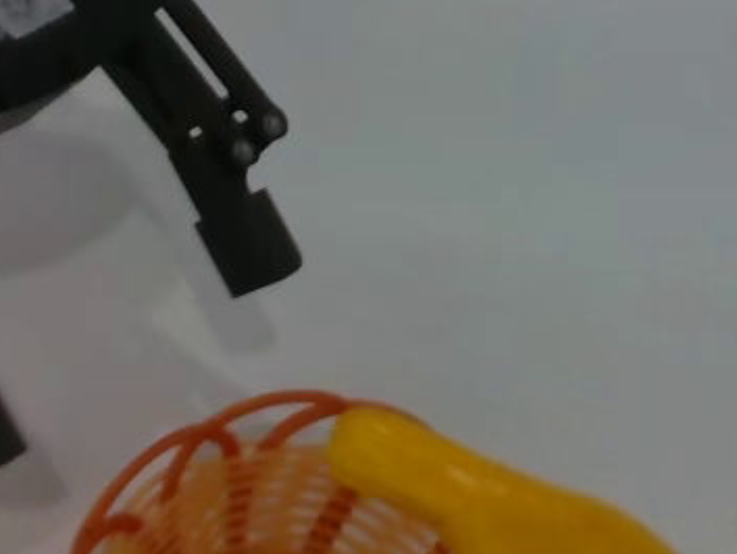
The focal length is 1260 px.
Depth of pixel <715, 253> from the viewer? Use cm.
approximately 40.1 cm
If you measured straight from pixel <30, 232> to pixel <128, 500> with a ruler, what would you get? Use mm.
approximately 85 mm
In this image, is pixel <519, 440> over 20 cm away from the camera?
yes
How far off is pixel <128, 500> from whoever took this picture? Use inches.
approximately 10.2 in
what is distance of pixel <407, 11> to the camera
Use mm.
approximately 399 mm
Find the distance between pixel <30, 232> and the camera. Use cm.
approximately 31.3 cm
